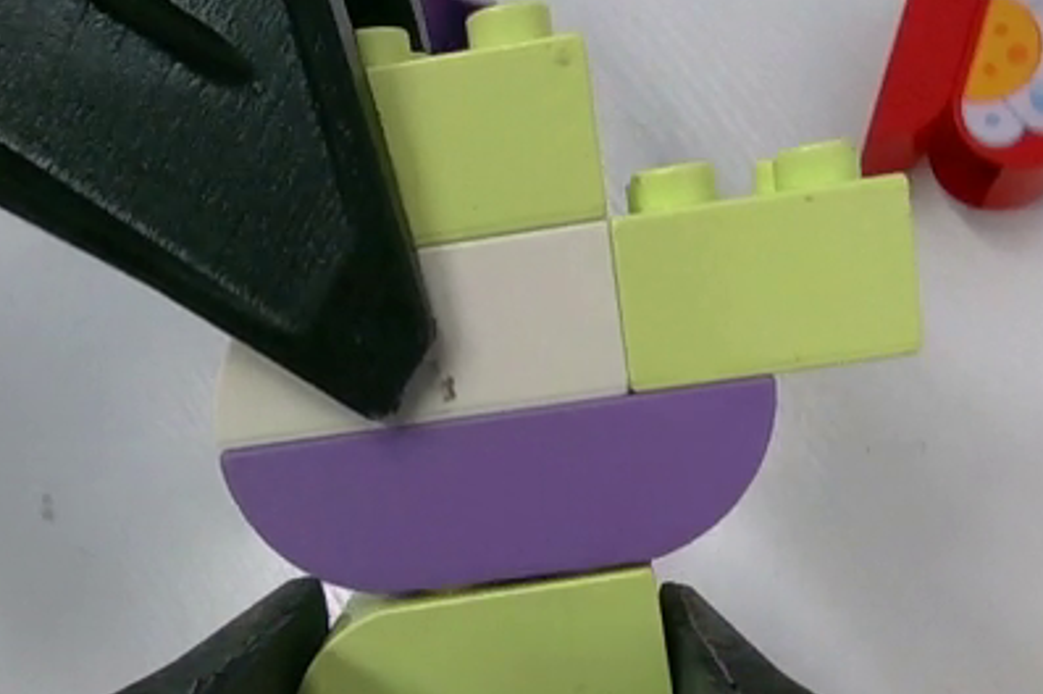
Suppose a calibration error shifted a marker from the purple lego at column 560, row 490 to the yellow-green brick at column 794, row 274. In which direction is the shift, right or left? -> right
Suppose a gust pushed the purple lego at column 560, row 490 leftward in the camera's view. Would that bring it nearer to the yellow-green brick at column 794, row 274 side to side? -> no
